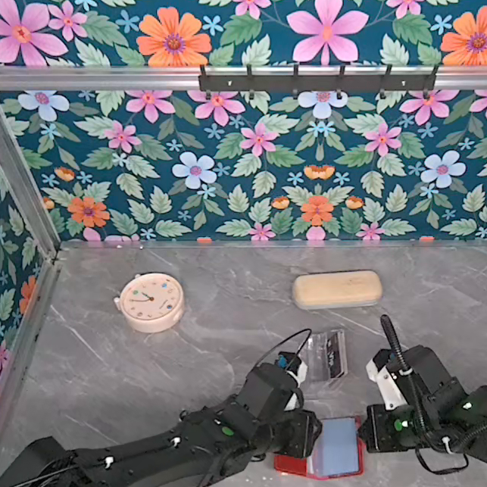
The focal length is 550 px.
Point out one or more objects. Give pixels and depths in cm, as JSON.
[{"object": "clear acrylic card stand", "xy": [326, 351], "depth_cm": 99.8}, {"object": "beige glasses case", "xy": [327, 288], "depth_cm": 110.6}, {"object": "pink round alarm clock", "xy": [151, 301], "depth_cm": 110.5}]
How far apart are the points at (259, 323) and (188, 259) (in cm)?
23.2
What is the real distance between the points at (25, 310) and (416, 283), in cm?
83.5
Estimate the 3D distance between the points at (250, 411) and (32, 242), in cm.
78.8
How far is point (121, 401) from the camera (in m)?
0.995
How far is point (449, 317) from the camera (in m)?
1.117
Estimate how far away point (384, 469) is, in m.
0.915
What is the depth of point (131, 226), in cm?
123.9
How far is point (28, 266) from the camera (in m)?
1.204
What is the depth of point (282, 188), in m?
1.160
